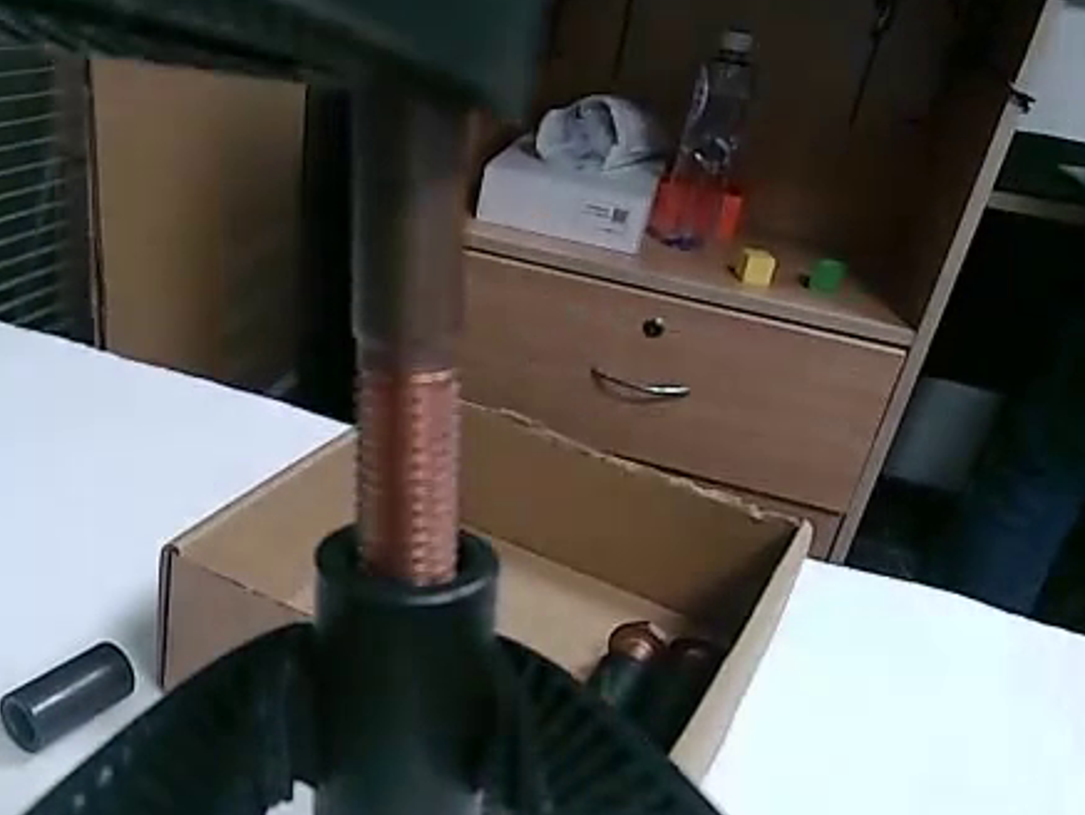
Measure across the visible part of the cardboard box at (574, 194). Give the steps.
True span ~ 18.0 cm
Opposite edges: (485, 176), (648, 209)
Apparent span = sqrt((648 - 485)**2 + (209 - 176)**2) = 166 px
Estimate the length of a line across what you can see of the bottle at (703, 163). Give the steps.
True span ~ 22.5 cm
Opposite edges: (677, 244), (747, 34)
Apparent span = sqrt((747 - 677)**2 + (244 - 34)**2) = 221 px
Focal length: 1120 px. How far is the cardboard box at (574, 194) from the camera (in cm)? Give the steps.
Distance from the camera = focal length * true span / apparent span = 1120 * 18.0 / 166 = 121.4 cm
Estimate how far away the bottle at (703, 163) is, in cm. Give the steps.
Distance from the camera = focal length * true span / apparent span = 1120 * 22.5 / 221 = 114.0 cm
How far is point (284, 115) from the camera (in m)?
1.447
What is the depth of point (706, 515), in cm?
39.3
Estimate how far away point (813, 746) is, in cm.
35.8
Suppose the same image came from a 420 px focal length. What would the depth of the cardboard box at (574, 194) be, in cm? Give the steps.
Distance from the camera = focal length * true span / apparent span = 420 * 18.0 / 166 = 45.5 cm
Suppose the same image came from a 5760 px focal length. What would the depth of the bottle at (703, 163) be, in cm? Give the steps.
Distance from the camera = focal length * true span / apparent span = 5760 * 22.5 / 221 = 586.4 cm
